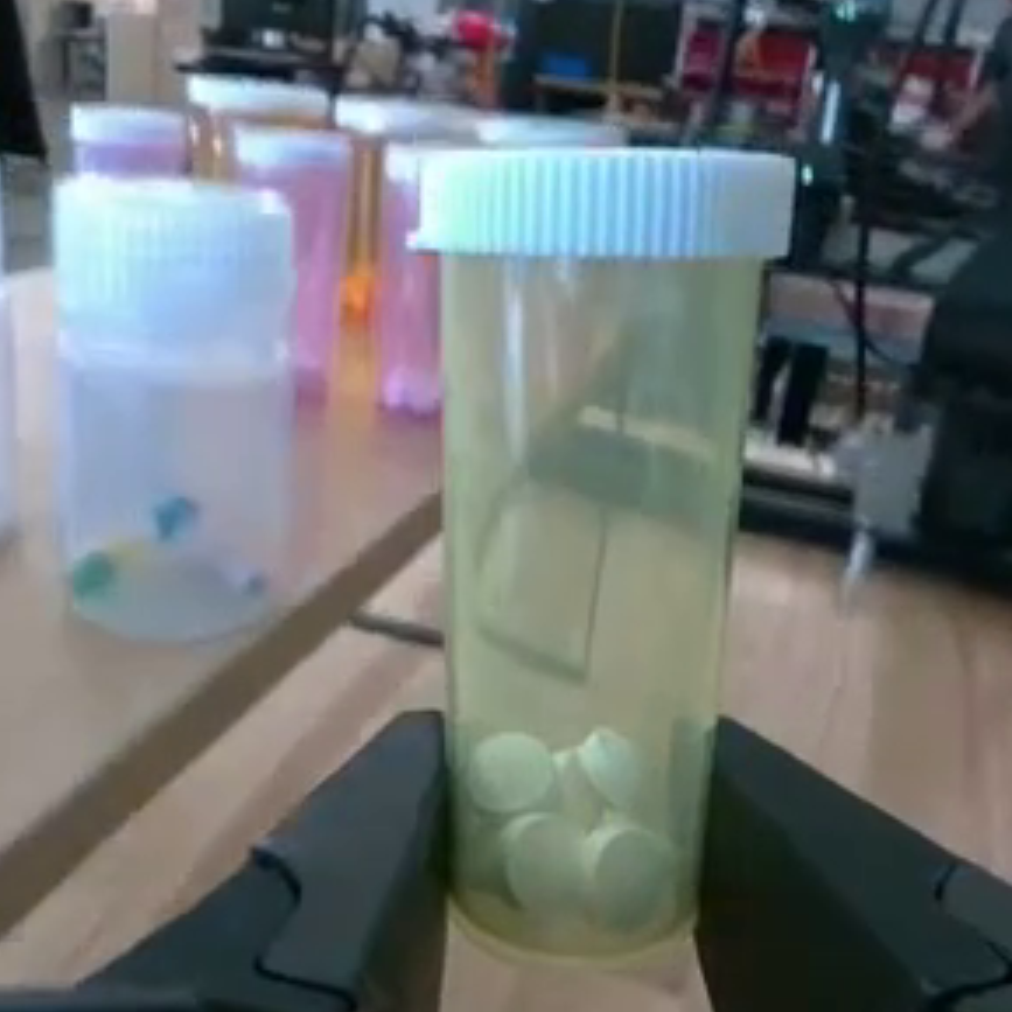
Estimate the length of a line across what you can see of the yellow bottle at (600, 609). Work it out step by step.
Real size ≈ 6.1 cm
Opposite edges: (600, 148), (600, 957)
Size in the image = 957 − 148 = 809 px
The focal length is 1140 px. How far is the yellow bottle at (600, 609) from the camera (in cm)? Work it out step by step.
Depth = focal length × real size ÷ size in the image = 1140 × 6.1 ÷ 809 = 8.6 cm
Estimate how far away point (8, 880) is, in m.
0.121
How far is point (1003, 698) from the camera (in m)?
0.494
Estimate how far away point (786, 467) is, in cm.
71.5
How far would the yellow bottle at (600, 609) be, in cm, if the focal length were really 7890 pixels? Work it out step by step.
Depth = focal length × real size ÷ size in the image = 7890 × 6.1 ÷ 809 = 59.5 cm
